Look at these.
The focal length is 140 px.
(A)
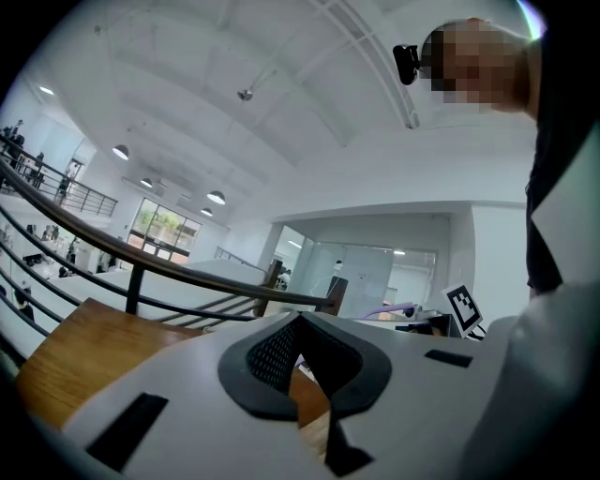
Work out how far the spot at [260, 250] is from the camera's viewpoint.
~371 cm
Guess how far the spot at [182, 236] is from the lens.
~594 cm
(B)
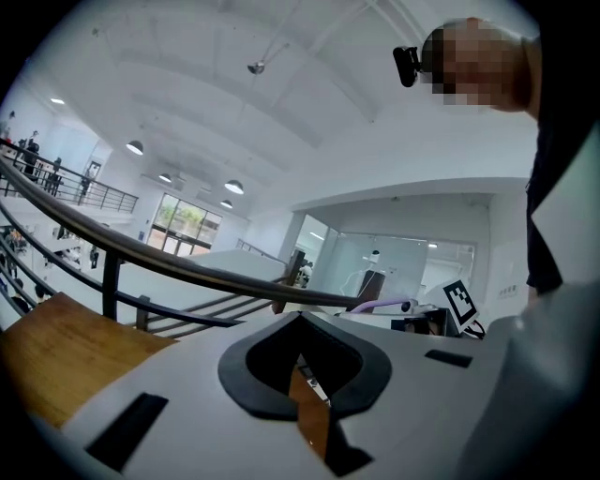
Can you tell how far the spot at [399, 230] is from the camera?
~277 cm
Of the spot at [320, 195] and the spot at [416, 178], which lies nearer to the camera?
The spot at [416, 178]
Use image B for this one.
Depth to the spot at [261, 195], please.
~585 cm
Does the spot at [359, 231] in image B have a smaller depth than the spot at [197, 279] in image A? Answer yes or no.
No
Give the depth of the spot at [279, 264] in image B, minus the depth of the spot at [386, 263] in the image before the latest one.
-50 cm
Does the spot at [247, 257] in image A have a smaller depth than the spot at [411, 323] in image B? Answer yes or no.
No
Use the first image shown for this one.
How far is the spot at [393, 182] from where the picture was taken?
~142 cm
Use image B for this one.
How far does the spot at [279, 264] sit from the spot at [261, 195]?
~431 cm
